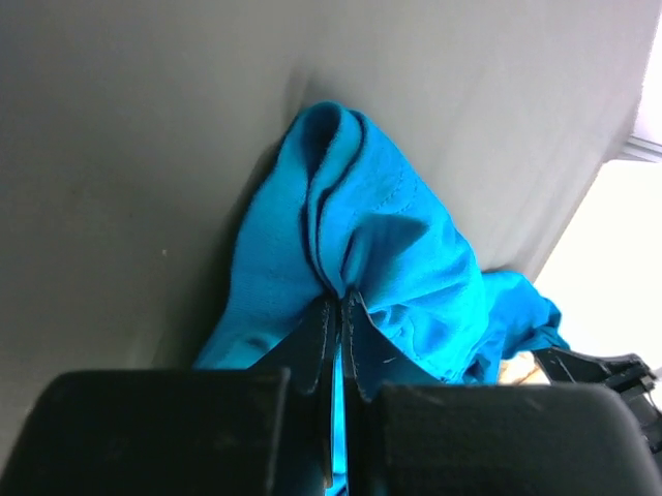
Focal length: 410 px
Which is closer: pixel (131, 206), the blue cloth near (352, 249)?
Pixel (131, 206), by the look of it.
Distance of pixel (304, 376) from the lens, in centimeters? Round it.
Maybe 7cm.
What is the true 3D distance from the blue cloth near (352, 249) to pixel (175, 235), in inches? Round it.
The distance is about 2in.
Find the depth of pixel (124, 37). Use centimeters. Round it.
Looks like 7cm.
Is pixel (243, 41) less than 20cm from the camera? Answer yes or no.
Yes
